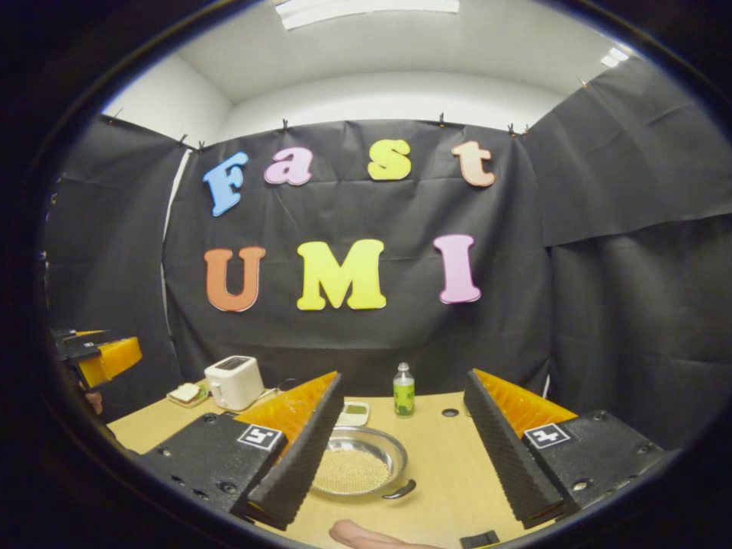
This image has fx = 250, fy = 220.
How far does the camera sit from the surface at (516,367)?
84.7cm

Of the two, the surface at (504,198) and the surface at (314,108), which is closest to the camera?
The surface at (504,198)

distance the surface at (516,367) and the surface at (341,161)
134.4cm

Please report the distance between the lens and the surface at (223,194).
103.9cm

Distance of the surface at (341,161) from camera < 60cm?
No

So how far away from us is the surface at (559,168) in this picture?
71.7cm

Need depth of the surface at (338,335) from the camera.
97.4cm

